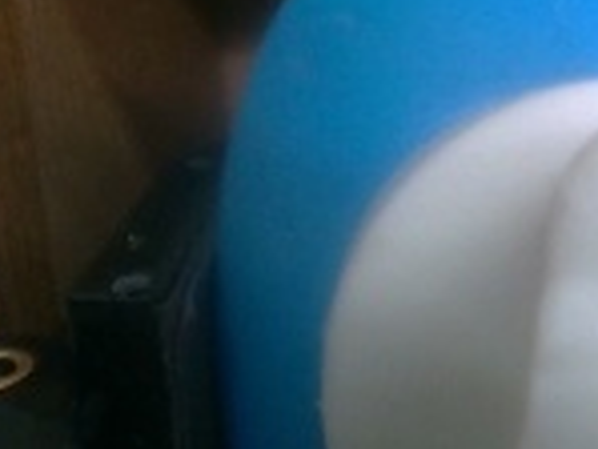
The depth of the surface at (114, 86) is 117 millimetres.
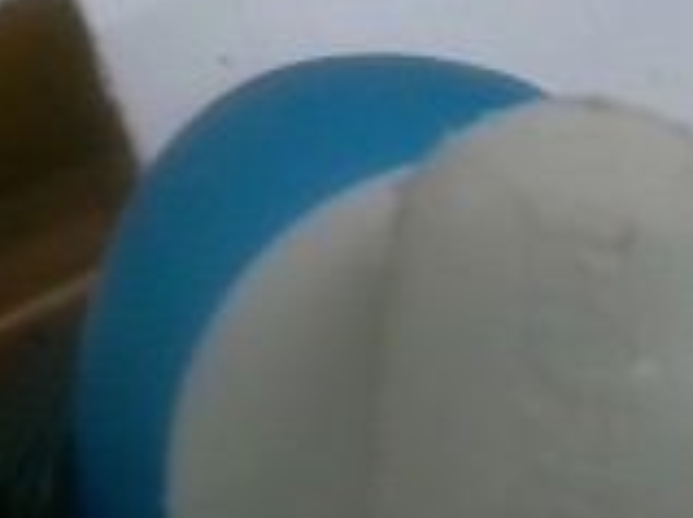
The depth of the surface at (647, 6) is 506 millimetres.
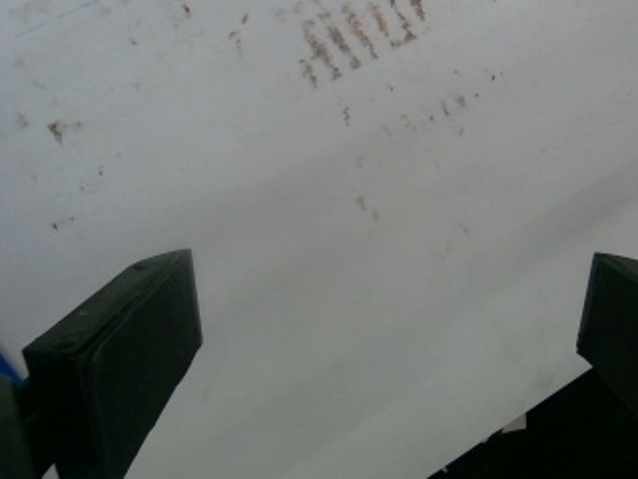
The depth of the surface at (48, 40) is 193 millimetres.
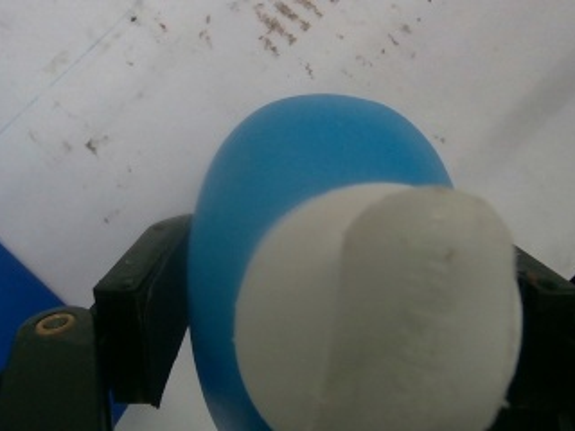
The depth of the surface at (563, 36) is 238 millimetres.
